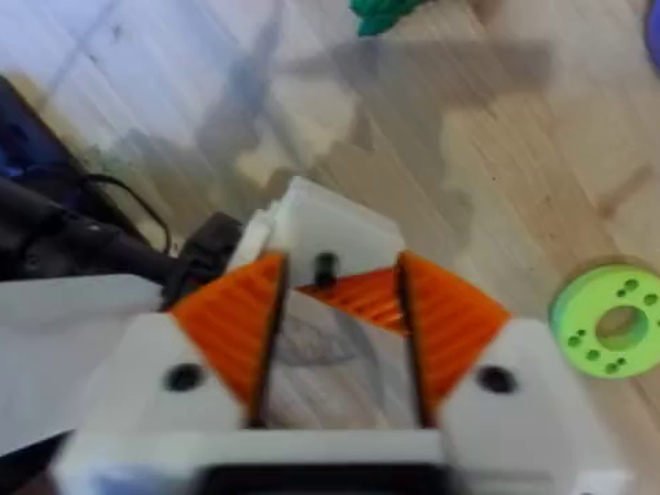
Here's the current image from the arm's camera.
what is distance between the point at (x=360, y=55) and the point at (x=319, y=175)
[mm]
About 87 millimetres
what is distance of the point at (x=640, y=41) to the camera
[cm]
About 32.4 centimetres
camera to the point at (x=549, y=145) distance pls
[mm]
About 349 millimetres
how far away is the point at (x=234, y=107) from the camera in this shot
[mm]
About 356 millimetres
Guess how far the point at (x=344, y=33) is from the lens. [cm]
About 33.5 centimetres
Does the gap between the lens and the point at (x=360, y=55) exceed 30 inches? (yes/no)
No
